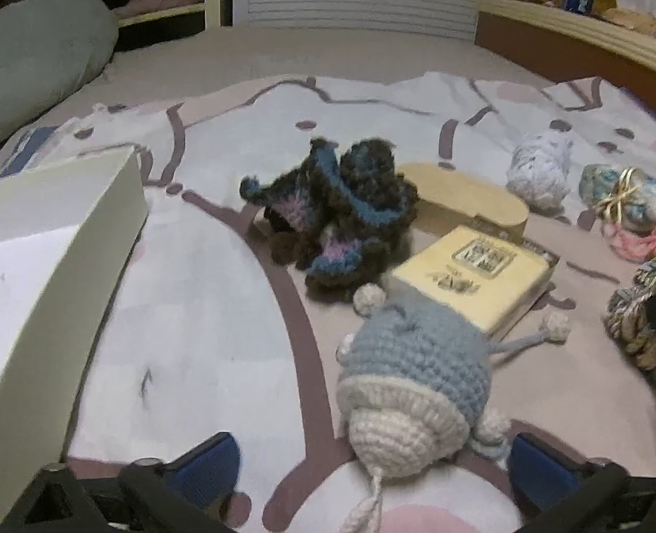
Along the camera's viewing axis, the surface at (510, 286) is 6.7 in out.
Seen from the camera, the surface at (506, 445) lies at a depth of 5.2 in.
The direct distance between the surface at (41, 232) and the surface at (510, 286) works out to 11.8 in.
